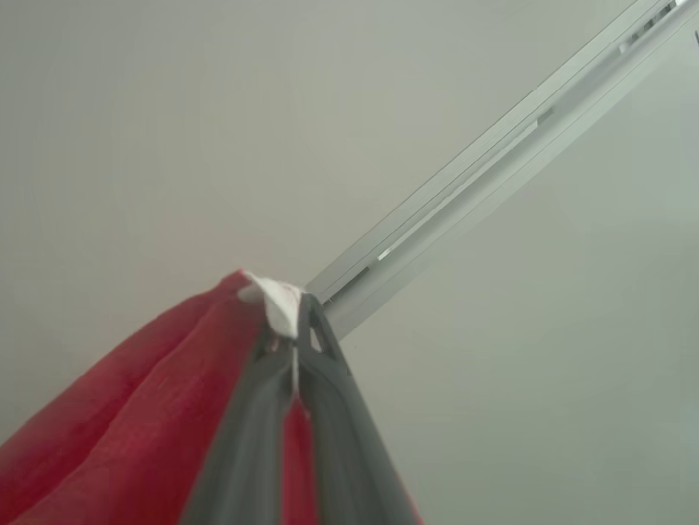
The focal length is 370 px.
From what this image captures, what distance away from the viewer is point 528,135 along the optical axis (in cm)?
37.0

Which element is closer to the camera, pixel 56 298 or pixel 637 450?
pixel 56 298

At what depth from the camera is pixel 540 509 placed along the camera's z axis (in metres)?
0.52

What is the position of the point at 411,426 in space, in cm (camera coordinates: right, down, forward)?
(6.3, 17.3, 40.5)

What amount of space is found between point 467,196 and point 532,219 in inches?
3.45

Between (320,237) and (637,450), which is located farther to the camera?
(637,450)

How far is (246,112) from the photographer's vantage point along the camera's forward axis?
265mm

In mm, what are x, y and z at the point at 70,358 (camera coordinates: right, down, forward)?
(-216, 76, 258)

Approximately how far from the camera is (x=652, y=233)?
475 millimetres

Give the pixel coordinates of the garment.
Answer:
(136,433)

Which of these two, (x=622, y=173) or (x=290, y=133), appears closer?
(x=290, y=133)

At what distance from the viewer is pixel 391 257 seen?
34.7 cm

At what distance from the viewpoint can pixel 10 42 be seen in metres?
0.23

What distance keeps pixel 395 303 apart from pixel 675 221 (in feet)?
1.25

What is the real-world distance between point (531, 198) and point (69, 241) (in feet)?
1.37

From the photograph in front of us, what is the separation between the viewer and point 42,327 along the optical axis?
24.4 centimetres

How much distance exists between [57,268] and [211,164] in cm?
13.5

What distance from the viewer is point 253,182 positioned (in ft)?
0.91
